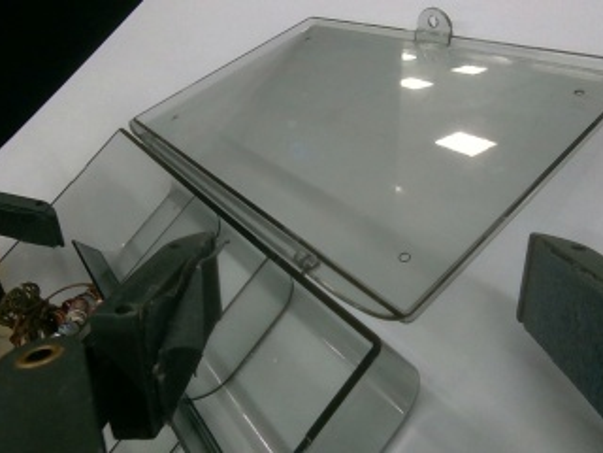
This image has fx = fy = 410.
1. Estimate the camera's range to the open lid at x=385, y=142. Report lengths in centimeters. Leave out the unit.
17.9
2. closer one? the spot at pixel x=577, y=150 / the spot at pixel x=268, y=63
spot at pixel x=577, y=150
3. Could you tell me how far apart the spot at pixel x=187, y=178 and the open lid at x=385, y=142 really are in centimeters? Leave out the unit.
8.5
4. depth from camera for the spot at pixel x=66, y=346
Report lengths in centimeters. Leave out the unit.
6.6
